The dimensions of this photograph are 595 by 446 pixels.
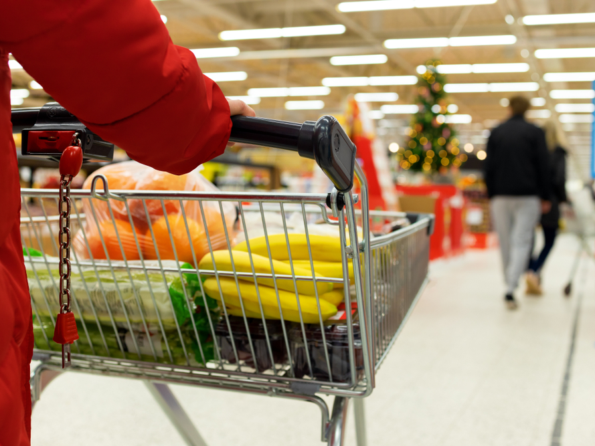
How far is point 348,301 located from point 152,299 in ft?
1.19

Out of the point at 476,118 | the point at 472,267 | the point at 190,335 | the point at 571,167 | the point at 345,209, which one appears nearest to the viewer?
the point at 345,209

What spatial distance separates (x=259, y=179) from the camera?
12.6 m

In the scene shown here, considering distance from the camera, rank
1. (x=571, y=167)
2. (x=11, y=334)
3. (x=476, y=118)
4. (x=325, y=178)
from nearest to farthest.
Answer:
(x=11, y=334)
(x=325, y=178)
(x=476, y=118)
(x=571, y=167)

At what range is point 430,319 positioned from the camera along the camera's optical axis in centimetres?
365

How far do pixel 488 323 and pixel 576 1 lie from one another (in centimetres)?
818

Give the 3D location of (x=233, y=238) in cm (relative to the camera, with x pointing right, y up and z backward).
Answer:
(-14, -3, -118)

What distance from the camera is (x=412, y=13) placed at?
10.2m

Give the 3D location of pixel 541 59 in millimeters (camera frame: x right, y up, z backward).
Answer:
(5627, 3788, -12394)

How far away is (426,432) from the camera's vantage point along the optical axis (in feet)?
6.25

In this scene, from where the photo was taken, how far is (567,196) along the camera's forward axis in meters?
4.74

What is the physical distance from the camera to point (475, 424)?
198 centimetres

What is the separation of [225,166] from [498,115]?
14.0 m

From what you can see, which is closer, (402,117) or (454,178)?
(454,178)

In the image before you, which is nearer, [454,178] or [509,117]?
[509,117]

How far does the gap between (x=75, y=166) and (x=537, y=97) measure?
17.1 meters

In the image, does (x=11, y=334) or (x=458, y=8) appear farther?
(x=458, y=8)

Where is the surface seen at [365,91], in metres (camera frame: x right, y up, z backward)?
(2.09, 4.04, -16.59)

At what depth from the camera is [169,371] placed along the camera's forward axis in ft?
3.28

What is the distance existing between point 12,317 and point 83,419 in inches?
66.4

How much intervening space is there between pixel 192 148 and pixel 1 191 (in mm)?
195

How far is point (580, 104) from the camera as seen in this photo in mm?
15968

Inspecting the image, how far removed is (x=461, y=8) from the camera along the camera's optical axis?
10.1 m
